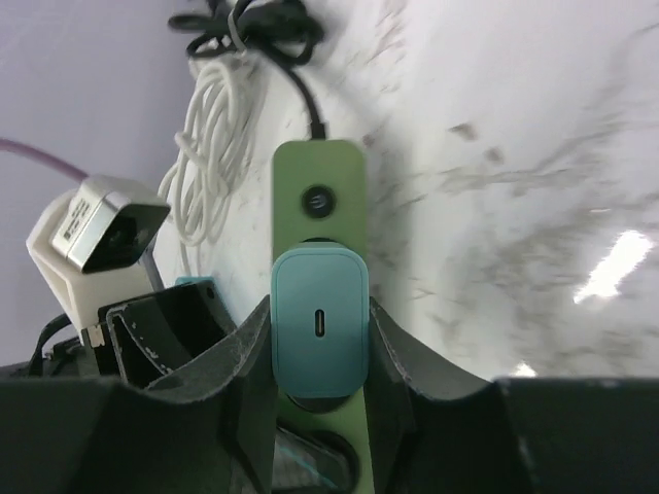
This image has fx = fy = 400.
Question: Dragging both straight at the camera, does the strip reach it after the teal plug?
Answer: yes

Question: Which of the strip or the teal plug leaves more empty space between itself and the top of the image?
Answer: the teal plug

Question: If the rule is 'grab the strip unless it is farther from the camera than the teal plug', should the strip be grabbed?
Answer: no

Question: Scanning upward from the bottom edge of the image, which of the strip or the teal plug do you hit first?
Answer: the teal plug

